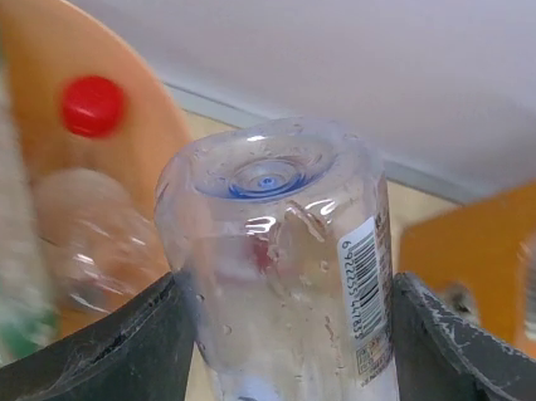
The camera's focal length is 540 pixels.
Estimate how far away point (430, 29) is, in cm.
41.9
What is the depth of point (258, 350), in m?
0.12
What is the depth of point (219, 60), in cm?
50.4
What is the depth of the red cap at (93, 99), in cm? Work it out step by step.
True span ≈ 3.2 cm
Opposite edges: (93, 76), (93, 137)
Span in the image = 137 - 76 = 61 px
Distance from the camera = focal length · true span / span in the image = 540 · 3.2 / 61 = 28.3 cm
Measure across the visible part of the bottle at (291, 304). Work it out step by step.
True span ≈ 4.6 cm
Opposite edges: (192, 310), (388, 299)
Span in the image = √((388 - 192)² + (310 - 299)²) = 196 px
